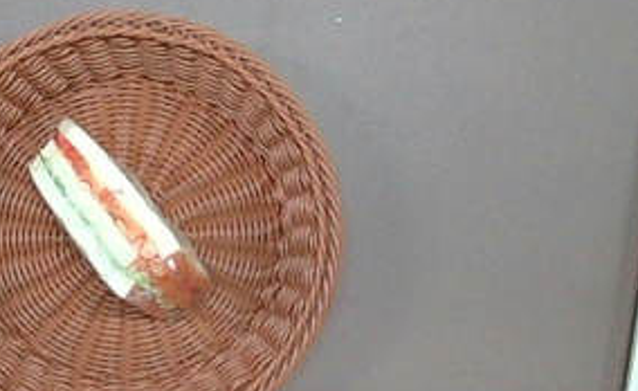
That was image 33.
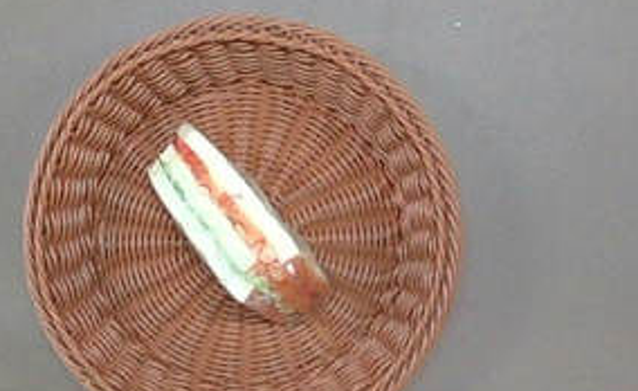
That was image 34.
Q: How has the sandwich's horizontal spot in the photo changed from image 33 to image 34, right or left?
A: right
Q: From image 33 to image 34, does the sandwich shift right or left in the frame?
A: right
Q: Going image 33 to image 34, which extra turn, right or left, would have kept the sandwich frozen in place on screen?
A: right
